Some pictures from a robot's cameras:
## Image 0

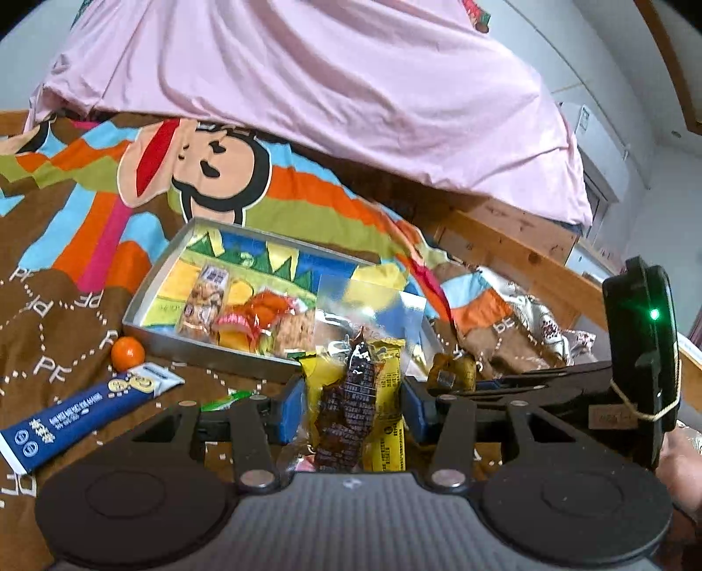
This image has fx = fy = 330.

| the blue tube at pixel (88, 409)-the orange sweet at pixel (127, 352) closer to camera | the blue tube |
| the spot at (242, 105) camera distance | 23.4 inches |
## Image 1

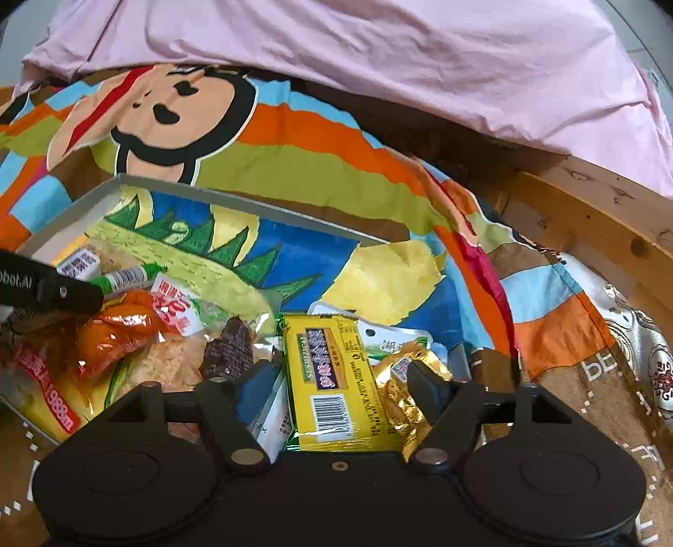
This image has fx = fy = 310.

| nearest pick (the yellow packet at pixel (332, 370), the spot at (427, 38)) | the yellow packet at pixel (332, 370) |
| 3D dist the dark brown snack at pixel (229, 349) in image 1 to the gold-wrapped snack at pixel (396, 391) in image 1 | 4.0 inches |
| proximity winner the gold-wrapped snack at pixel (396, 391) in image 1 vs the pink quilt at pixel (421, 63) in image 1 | the gold-wrapped snack |
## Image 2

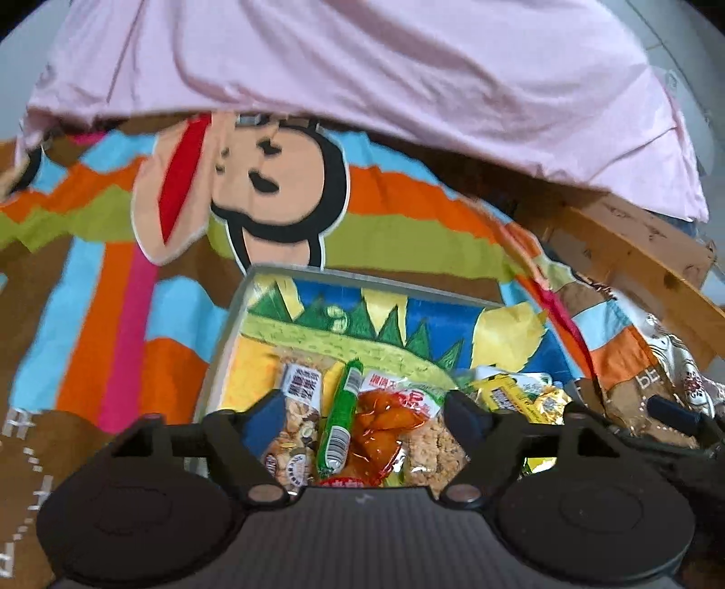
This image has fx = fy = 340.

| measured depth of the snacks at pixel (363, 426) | 9.4 inches |
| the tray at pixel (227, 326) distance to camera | 10.8 inches |
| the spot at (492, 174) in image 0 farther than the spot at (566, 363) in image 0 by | 13.8 inches |
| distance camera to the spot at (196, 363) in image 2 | 9.6 inches |
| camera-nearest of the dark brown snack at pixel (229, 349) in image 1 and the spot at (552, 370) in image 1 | the dark brown snack at pixel (229, 349) in image 1 |
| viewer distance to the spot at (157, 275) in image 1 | 8.4 inches |
